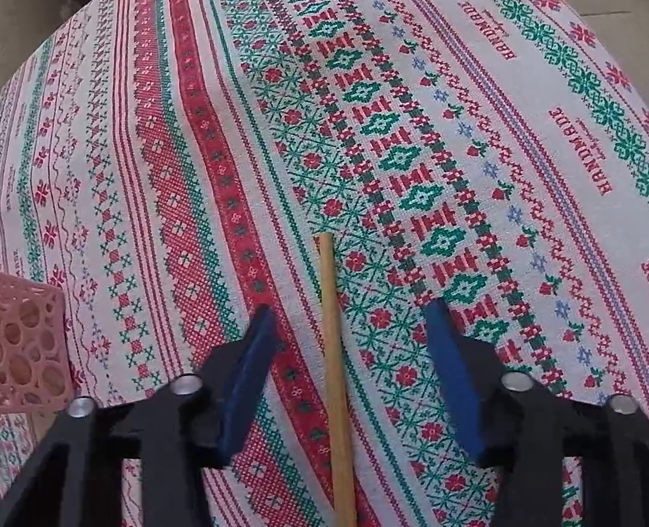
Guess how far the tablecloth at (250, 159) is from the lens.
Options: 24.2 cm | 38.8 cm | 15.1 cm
15.1 cm
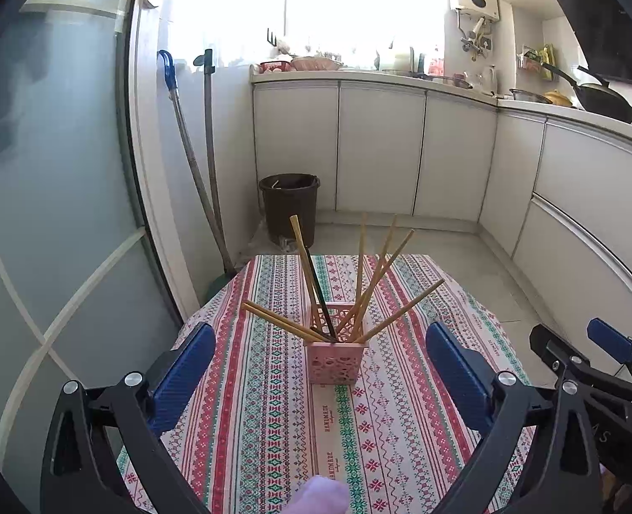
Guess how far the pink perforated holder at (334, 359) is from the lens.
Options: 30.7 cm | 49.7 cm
30.7 cm
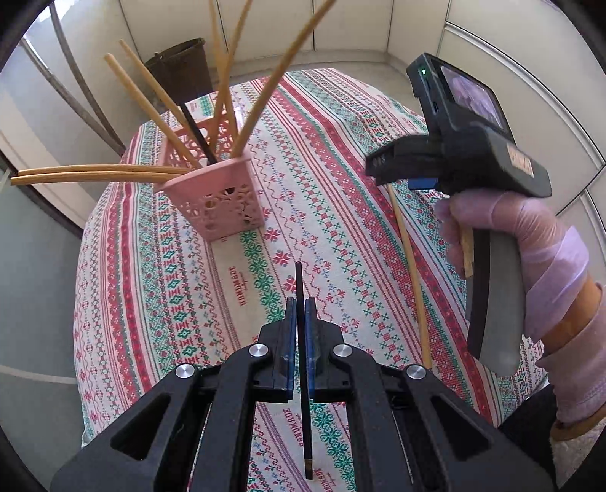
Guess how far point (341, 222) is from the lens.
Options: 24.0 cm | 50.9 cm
24.0 cm
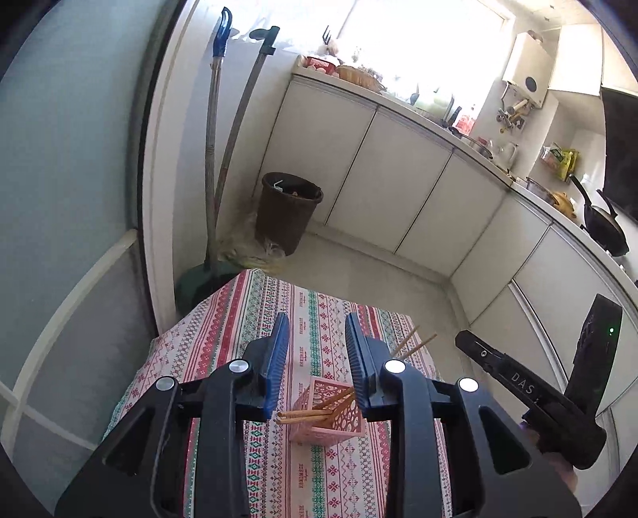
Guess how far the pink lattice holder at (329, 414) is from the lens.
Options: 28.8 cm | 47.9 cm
28.8 cm
